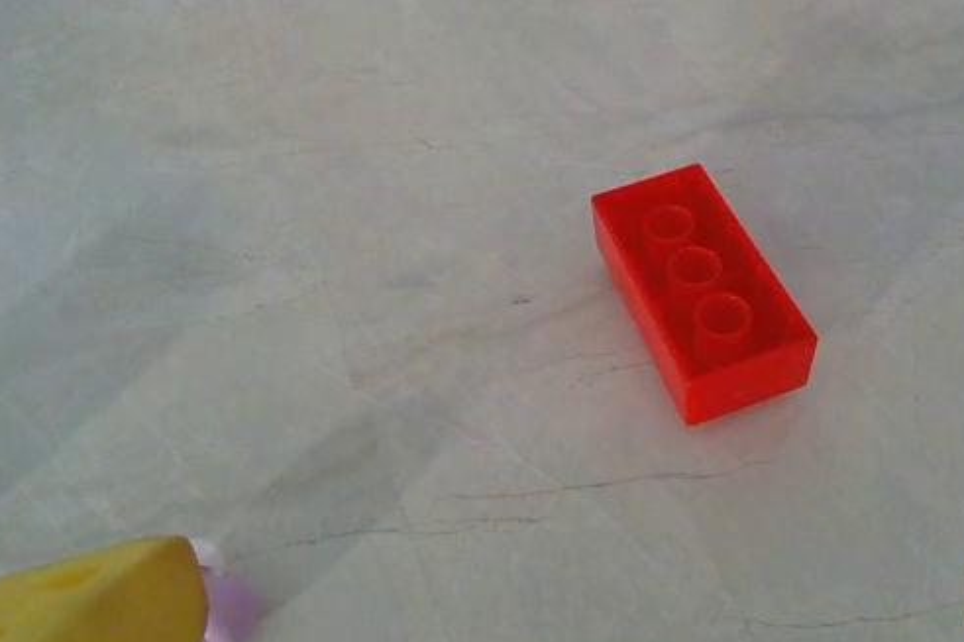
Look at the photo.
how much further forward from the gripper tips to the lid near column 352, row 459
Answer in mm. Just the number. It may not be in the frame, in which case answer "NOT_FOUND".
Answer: NOT_FOUND
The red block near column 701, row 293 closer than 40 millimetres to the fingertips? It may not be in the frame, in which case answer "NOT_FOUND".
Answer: No
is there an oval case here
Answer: No
